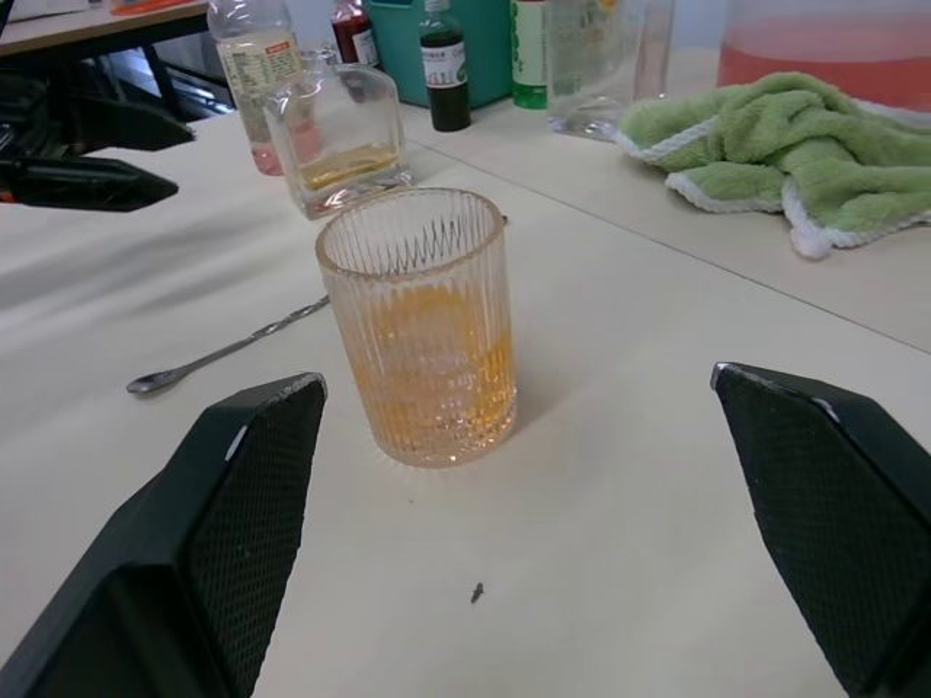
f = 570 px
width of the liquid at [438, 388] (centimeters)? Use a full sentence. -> The liquid at [438, 388] is approximately 6.1 cm in width.
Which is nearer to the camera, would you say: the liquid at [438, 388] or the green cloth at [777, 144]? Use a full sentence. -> Between the liquid at [438, 388] and the green cloth at [777, 144], the one more in the foreground is the liquid.
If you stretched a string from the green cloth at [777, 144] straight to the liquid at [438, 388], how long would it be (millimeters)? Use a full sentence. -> The actual distance between the green cloth at [777, 144] and the liquid at [438, 388] is close to 275 mm.
